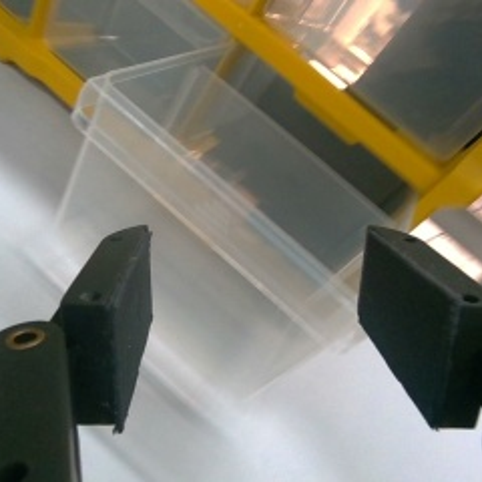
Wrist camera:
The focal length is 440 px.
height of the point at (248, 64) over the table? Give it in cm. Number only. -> 9.7
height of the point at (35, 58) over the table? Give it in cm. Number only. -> 2.0
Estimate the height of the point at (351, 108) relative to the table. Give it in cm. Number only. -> 11.7
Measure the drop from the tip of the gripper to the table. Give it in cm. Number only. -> 10.4
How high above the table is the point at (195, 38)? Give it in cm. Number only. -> 9.6
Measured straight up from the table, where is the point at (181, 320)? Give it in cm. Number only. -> 0.0
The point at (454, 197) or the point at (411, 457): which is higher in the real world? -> point at (454, 197)
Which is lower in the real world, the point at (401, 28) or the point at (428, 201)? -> point at (428, 201)
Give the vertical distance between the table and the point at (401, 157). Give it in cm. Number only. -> 11.5
